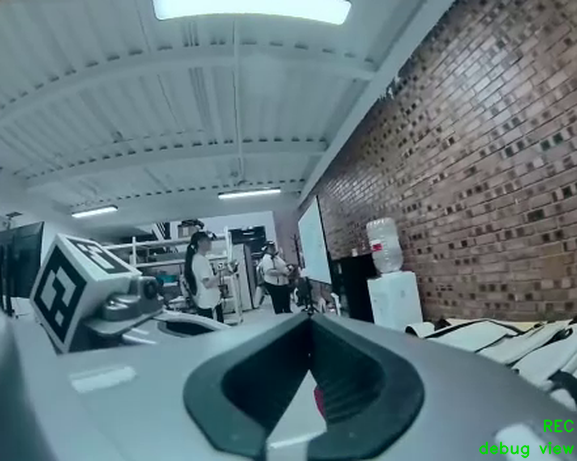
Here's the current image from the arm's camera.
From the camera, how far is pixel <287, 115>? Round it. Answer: 2.3 metres
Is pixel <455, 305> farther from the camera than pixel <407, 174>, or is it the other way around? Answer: pixel <407, 174>
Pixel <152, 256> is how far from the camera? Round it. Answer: 3.9 metres
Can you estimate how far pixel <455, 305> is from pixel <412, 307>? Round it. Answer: 0.3 metres
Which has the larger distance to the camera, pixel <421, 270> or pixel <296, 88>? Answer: pixel <296, 88>
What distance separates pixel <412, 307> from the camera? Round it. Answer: 1.3 metres
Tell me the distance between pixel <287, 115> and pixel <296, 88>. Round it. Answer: 0.5 metres
